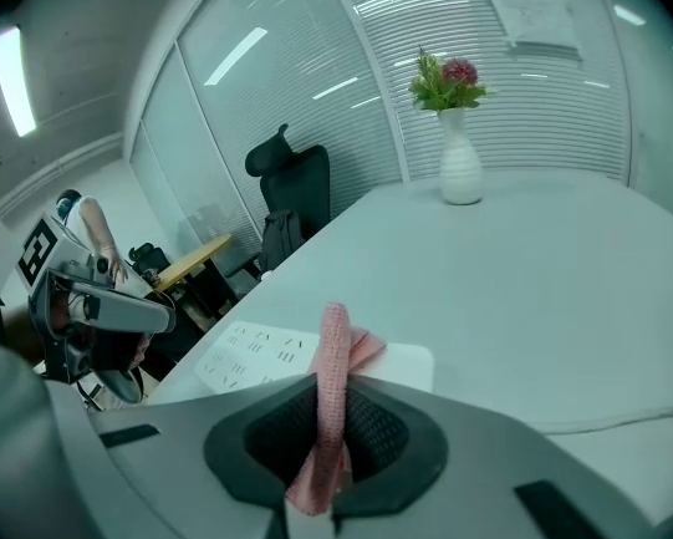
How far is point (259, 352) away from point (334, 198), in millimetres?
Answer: roughly 1005 mm
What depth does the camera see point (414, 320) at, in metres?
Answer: roughly 0.169 m
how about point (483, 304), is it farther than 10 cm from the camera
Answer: yep
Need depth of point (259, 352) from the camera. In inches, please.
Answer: roughly 6.4 in
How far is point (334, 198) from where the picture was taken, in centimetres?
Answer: roughly 104.1 cm
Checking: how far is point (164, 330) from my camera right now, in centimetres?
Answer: roughly 13.3 cm
